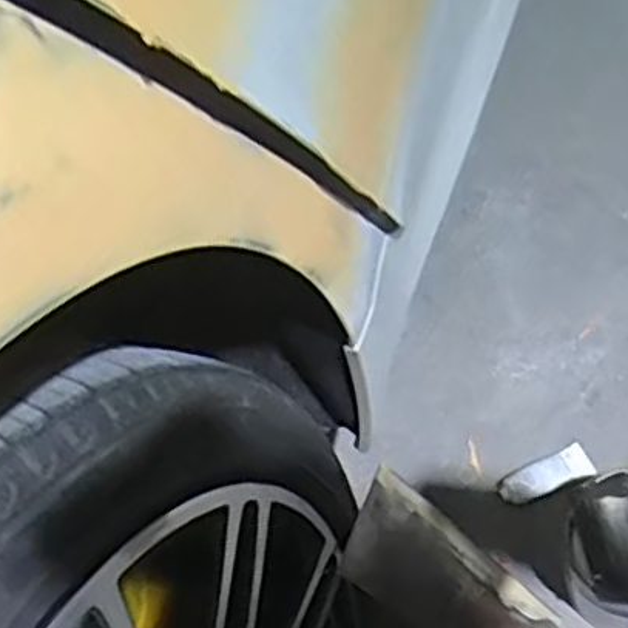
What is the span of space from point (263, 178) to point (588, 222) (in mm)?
757

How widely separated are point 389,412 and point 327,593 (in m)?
0.393

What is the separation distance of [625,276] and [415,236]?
0.348 metres

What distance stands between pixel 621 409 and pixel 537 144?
0.404 m

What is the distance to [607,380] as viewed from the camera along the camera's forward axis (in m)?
0.995

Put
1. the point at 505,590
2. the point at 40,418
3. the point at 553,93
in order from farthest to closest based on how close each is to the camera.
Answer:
the point at 553,93
the point at 505,590
the point at 40,418

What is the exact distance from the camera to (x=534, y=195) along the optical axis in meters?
1.180

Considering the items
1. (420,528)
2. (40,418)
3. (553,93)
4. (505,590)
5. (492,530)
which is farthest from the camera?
(553,93)

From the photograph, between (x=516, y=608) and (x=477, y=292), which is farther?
(x=477, y=292)

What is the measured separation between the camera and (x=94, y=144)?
35.5 centimetres

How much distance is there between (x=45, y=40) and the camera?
33.5 cm

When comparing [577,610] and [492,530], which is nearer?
[577,610]

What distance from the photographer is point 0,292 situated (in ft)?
1.021

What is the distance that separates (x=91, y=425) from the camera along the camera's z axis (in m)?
0.413

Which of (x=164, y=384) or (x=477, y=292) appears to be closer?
(x=164, y=384)

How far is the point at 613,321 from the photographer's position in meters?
1.039

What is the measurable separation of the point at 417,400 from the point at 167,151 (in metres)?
0.678

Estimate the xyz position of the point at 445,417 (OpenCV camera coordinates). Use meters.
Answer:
(0.155, 0.120, 1.018)

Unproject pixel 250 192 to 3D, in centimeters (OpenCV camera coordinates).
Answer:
(-3.0, -6.0, 47.6)

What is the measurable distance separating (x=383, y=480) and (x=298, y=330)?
0.136m

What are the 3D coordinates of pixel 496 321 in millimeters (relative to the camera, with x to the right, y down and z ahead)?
(229, 8, 1087)

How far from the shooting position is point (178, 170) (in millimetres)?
407

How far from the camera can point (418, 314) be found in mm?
1095
